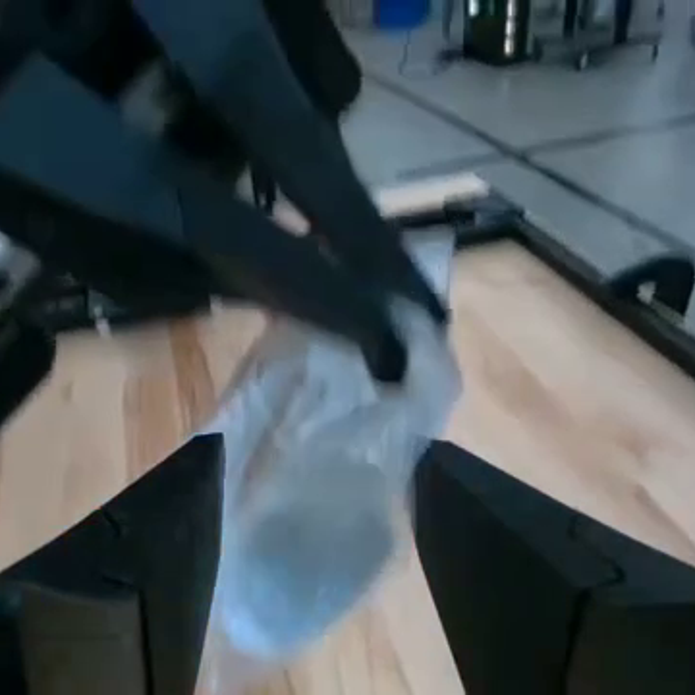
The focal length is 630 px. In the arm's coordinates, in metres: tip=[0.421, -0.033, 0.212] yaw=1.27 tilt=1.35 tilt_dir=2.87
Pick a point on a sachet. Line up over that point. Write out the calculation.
Sachet: pixel (319, 473)
Spot straight below the gripper: (317, 456)
Offset right in the image: about 0.000 m
Offset up in the image: about -0.003 m
Image right, in the arm's axes = (cos(yaw), sin(yaw)) = (cos(1.27), sin(1.27)) = (0.296, 0.955)
Image up, in the arm's axes = (-sin(yaw), cos(yaw)) = (-0.955, 0.296)
Move = offset right * image right + offset up * image up = 0.000 * (0.296, 0.955) + (-0.003) * (-0.955, 0.296) = (0.003, -0.001) m
Target = tip + move = (0.421, -0.033) + (0.003, -0.001) = (0.424, -0.034) m
Length of the move = sqrt(0.003^2 + (-0.001)^2) = 0.003 m
Lined up already (within 0.02 m)? 0.003 < 0.02, so yes
